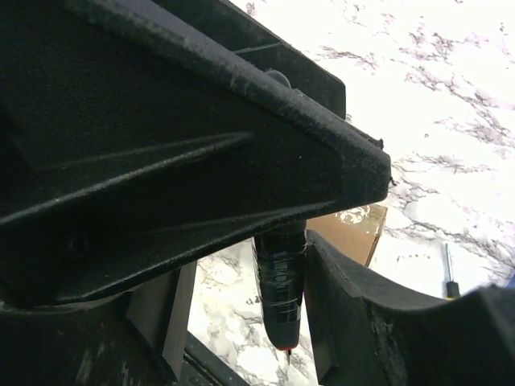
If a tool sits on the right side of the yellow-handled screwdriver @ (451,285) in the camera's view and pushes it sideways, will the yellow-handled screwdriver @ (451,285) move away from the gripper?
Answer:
No
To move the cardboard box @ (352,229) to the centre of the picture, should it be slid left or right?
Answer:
Left
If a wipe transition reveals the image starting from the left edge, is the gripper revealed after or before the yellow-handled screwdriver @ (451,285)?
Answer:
Before
